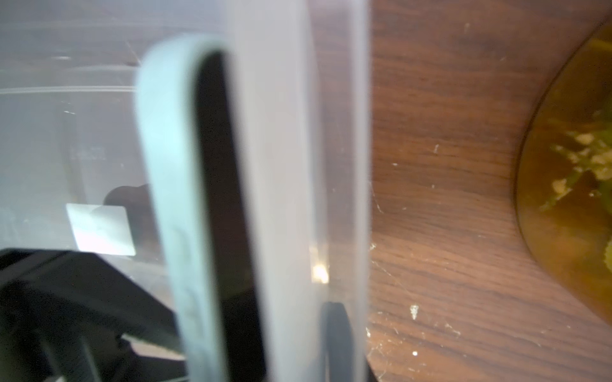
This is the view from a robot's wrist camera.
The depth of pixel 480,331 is 12.1 cm.
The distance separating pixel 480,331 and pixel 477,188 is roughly 7.9 cm.
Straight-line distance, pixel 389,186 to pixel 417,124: 2.9 cm.
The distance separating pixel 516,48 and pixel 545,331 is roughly 13.7 cm.
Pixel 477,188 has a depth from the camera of 10.3 cm.
